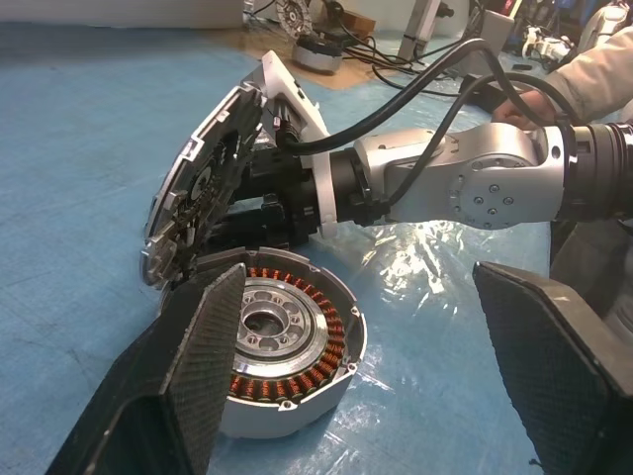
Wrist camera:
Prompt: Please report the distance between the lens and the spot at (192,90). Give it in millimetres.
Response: Somewhere near 484 mm.

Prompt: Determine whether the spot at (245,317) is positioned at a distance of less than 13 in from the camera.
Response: Yes.

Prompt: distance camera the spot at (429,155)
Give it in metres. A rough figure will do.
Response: It's about 0.23 m away.

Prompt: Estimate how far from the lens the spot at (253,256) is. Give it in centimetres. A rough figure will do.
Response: The spot at (253,256) sits about 21 cm away.

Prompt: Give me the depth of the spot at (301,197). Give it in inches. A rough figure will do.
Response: Looks like 9 in.

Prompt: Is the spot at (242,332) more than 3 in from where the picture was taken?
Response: Yes.

